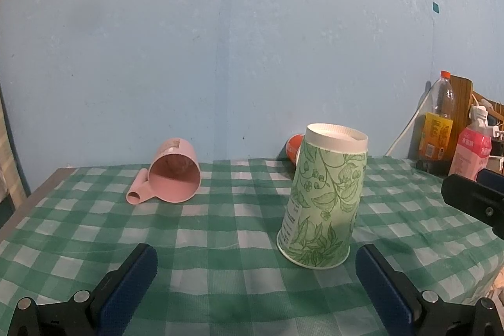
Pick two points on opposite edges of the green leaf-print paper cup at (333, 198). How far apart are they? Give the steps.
Physical size ≈ 6.5 cm
Opposite edges: (291, 190), (358, 203)
Size in pixels = √((358 − 291)² + (203 − 190)²) = 68 px
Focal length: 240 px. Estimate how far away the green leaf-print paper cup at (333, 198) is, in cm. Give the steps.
Depth = focal length × physical size / size in pixels = 240 × 6.5 / 68 = 22.9 cm
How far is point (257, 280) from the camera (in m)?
0.210
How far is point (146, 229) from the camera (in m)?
0.262
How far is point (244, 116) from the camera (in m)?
0.453
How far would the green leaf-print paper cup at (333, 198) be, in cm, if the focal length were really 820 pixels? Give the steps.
Depth = focal length × physical size / size in pixels = 820 × 6.5 / 68 = 78.4 cm
